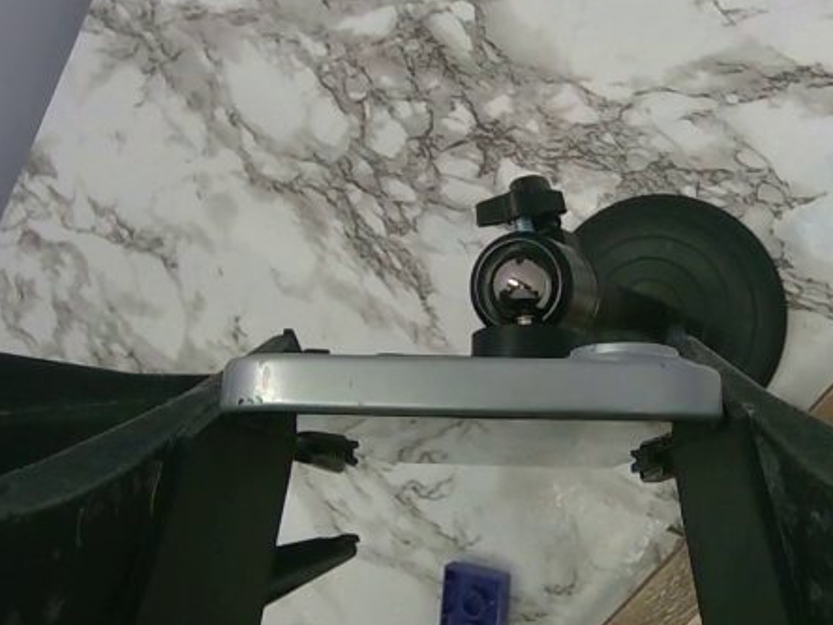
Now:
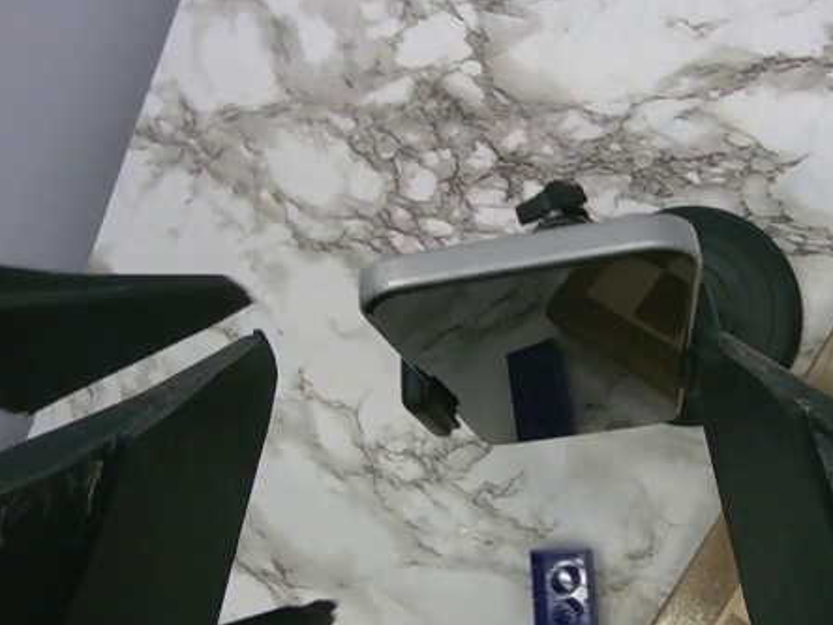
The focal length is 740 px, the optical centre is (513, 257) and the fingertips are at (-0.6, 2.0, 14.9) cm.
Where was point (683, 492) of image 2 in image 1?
[616, 537]
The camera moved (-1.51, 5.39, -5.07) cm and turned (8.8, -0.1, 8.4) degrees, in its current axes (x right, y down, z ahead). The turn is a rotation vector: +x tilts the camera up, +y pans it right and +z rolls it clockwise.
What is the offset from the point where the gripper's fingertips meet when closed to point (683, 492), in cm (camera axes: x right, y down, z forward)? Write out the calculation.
Match in image 1: (616, 537)
Lens distortion: small
With the camera's turn undone = (616, 537) rotated by (-8.8, 0.1, -8.4) degrees = (676, 656)
Parallax in y = 656 - 492 = 164 px
Pixels from centre = 656 - 257 = 399 px
Depth = (focal length * move down - pixels from centre * move ahead) / parallax = (740 * 5.39 - 399 * (-5.07)) / 164 = (3988.6 - (-2022.93)) / 164 = 6011.53 / 164 = 36.7 cm
Right of the camera = (x - centre x) * depth / focal length = (683 - 513) * 36.7 / 740 = 8.4 cm
Down from the camera = (y - centre y) * depth / focal length = (492 - 257) * 36.7 / 740 = 11.7 cm
From the fingertips = (right, down, depth) - fingertips = (8.4, 11.7, 36.7) - (-0.6, 2.0, 14.9) = (9.0, 9.7, 21.8) cm
Would closing now pinch that exact spot? no
